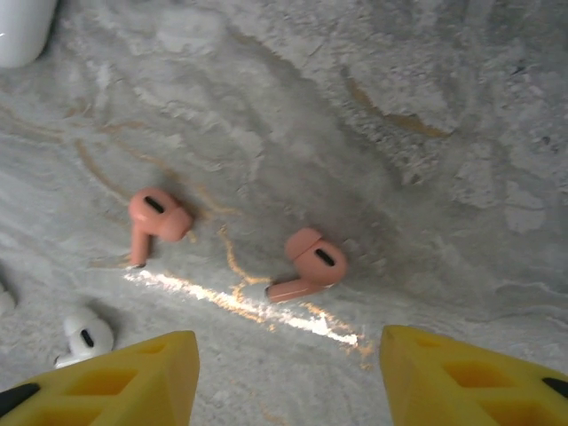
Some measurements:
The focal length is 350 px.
Is pixel (138,261) less than 30 cm from the camera? Answer: Yes.
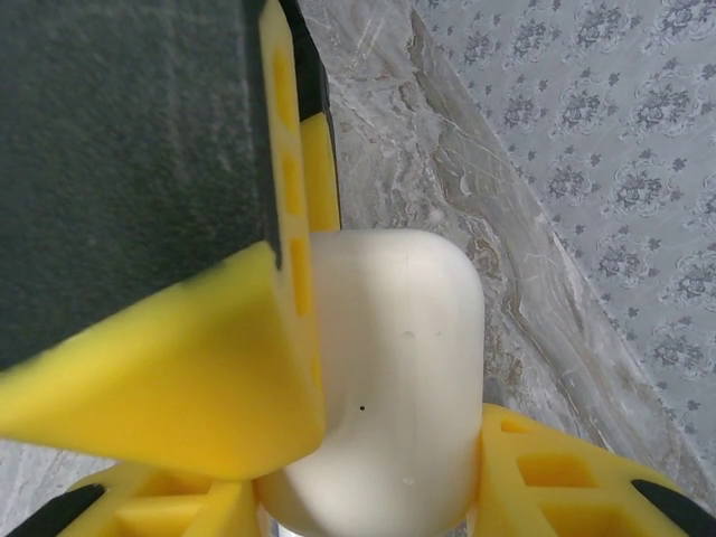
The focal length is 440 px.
Is pixel (653,273) less than 100 cm from the camera? Answer: Yes.
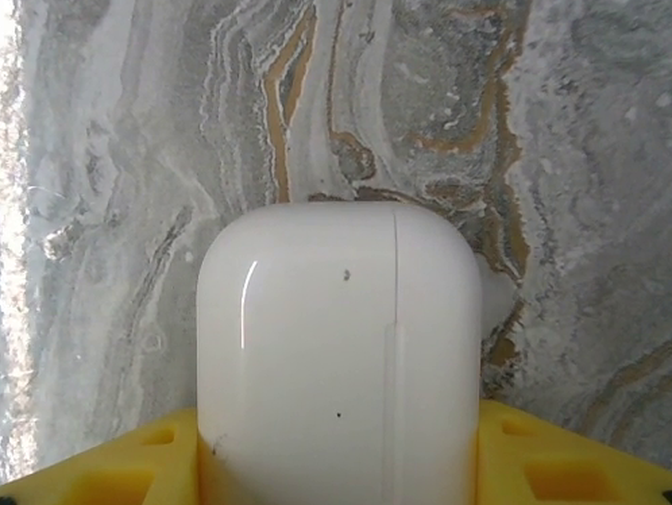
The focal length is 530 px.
Is pixel (14,124) less than 20 cm from the camera? Answer: Yes.
